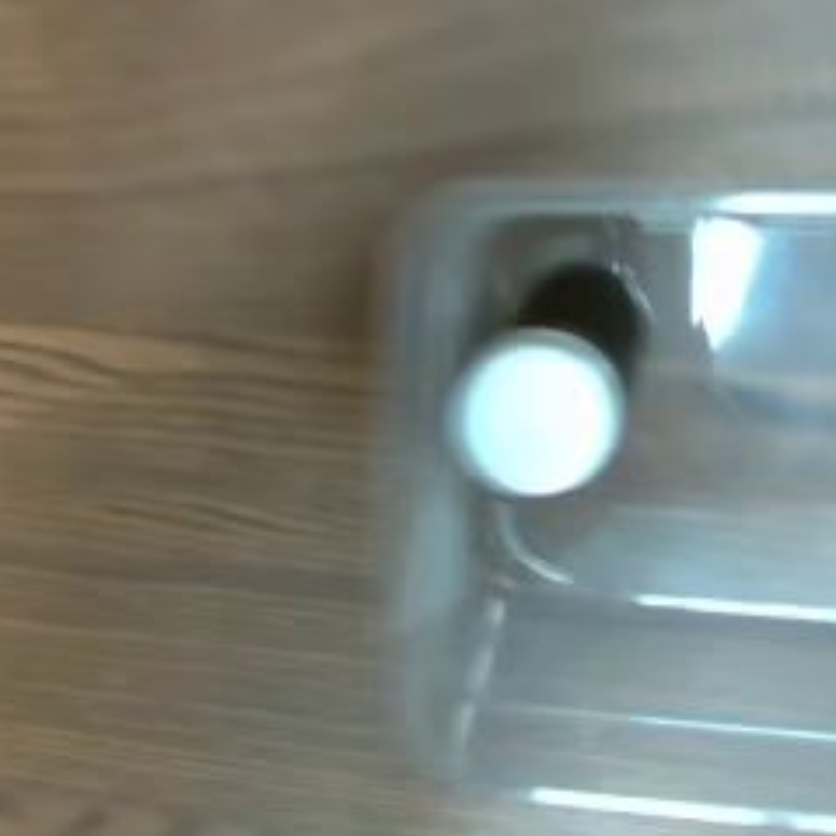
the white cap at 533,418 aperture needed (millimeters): 33
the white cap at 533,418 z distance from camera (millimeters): 212
